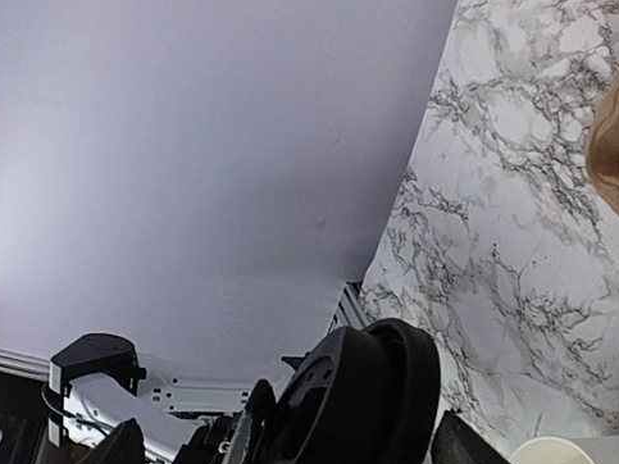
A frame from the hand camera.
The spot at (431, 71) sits 26 in from the camera.
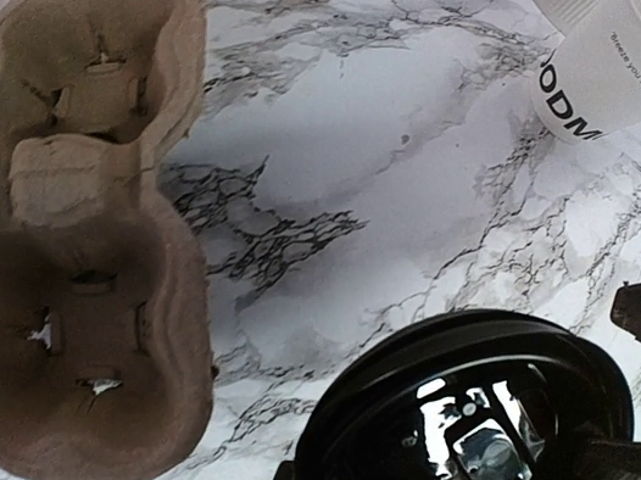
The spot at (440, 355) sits 3 in from the camera.
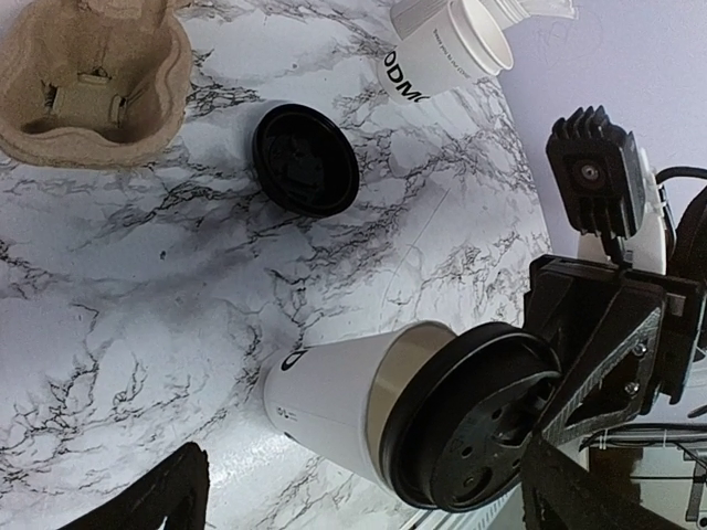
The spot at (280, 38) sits 11 in from the camera.
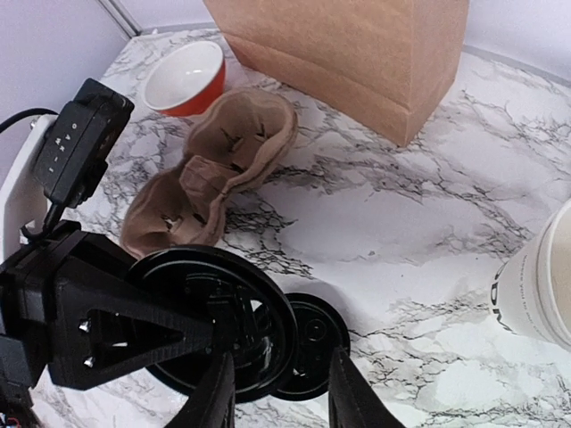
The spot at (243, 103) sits 12 in from the camera.
